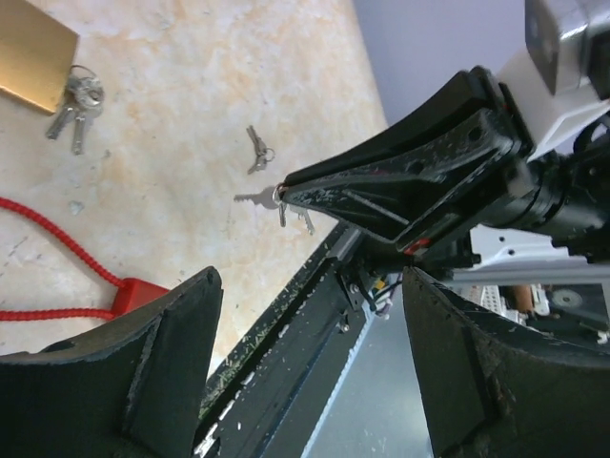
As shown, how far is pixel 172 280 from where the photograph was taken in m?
0.282

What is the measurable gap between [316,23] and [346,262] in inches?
13.29

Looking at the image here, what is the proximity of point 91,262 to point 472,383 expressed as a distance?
0.730 ft

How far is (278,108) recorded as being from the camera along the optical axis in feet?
1.387

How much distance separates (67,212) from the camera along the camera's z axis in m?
0.225

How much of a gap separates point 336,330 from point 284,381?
11.0cm

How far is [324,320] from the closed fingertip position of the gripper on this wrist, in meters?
0.314

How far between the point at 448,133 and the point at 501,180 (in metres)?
0.036

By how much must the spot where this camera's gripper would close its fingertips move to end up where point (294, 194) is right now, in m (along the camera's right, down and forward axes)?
(-0.010, -0.040, 0.073)

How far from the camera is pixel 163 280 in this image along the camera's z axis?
10.86 inches

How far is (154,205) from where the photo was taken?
27.6 cm

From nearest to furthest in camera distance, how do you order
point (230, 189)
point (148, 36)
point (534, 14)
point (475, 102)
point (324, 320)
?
point (534, 14), point (475, 102), point (148, 36), point (230, 189), point (324, 320)

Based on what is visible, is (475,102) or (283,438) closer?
(475,102)

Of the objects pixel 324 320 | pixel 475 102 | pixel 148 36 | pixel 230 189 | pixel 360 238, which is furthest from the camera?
pixel 360 238

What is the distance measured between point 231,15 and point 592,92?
0.329 meters

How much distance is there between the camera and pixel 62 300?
218 millimetres

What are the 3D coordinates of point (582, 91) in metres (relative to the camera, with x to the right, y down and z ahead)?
(0.119, -0.060, 0.161)

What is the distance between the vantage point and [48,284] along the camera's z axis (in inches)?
8.37

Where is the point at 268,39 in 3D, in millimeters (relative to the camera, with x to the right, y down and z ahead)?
(-47, -215, 419)

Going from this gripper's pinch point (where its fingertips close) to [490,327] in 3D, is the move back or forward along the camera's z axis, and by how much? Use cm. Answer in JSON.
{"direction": "back", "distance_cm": 6.3}

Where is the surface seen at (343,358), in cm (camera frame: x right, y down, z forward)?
(4.3, 16.2, 47.0)

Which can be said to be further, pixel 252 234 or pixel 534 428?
pixel 252 234

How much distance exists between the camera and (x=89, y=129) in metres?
0.241

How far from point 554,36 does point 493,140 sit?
0.045 meters

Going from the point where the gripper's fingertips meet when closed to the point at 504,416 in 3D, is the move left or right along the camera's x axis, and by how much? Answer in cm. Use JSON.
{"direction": "right", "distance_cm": 3.6}

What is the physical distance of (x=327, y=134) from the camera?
1.677 ft

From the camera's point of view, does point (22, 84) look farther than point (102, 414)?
Yes
